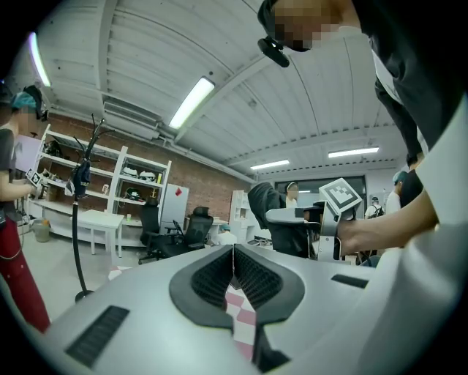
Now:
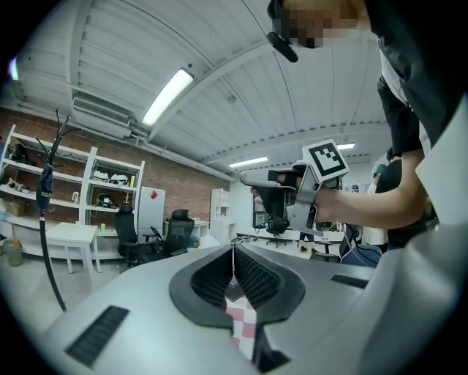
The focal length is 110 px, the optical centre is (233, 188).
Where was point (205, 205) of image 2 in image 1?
[226, 205]
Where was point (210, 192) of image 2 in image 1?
[231, 193]
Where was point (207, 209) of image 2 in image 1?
[227, 209]
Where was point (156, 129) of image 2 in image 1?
[182, 132]
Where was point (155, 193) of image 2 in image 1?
[179, 191]
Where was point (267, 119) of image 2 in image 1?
[288, 122]
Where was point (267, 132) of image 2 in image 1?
[288, 135]
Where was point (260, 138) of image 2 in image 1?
[282, 141]
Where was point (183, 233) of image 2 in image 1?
[203, 229]
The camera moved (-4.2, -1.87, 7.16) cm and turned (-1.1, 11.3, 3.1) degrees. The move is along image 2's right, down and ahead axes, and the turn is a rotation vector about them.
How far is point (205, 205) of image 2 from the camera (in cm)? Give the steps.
In image 1: (226, 205)
Lens distortion: small
Corrected for the turn = (226, 205) rotated by (1.1, -11.3, -3.1) degrees = (205, 204)
Parallax in y = 204 - 205 = -1 px, too small to triangulate
Estimated depth: about 417.2 cm
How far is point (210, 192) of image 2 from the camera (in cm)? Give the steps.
In image 1: (231, 193)
Lens distortion: small
Corrected for the turn = (231, 193) rotated by (1.1, -11.3, -3.1) degrees = (209, 192)
Parallax in x = 209 - 210 = -1 px, too small to triangulate
Estimated depth: about 441.9 cm
